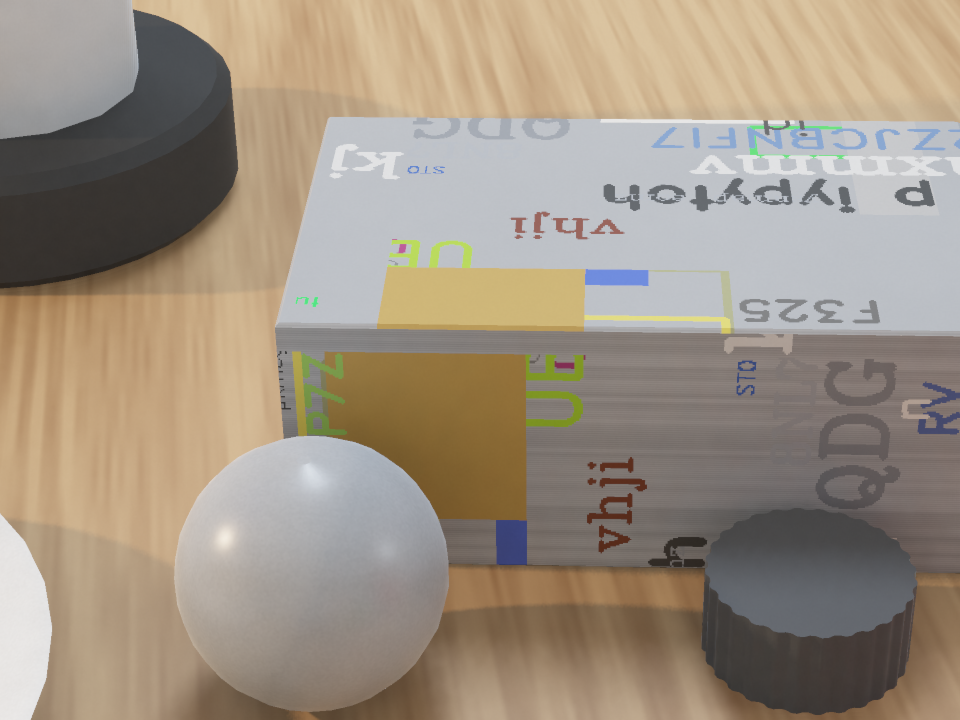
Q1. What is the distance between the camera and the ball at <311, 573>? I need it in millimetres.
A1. 416

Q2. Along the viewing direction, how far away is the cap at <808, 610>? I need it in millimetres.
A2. 444

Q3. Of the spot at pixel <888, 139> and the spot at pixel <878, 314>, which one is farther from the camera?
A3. spot at pixel <888, 139>

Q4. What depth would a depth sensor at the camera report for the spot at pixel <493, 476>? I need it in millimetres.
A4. 478

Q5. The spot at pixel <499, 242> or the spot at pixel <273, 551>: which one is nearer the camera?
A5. spot at pixel <273, 551>

